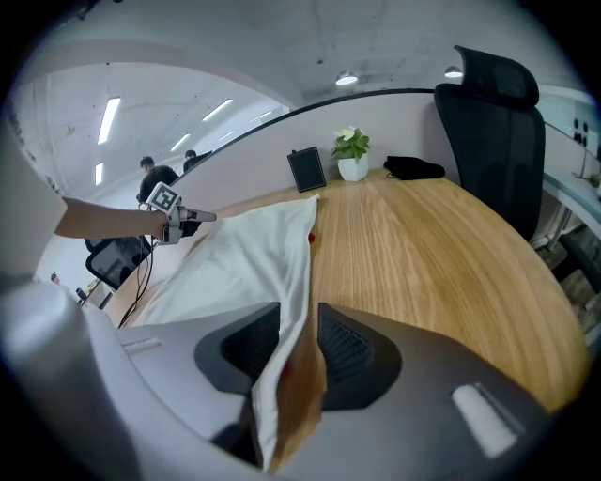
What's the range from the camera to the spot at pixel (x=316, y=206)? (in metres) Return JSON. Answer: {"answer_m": 0.318}
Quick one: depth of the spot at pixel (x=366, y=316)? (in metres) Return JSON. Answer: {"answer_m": 0.080}
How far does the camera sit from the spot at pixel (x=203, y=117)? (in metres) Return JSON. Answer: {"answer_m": 3.544}
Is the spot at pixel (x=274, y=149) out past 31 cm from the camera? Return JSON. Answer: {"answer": true}
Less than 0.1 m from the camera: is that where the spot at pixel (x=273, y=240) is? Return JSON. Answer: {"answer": false}
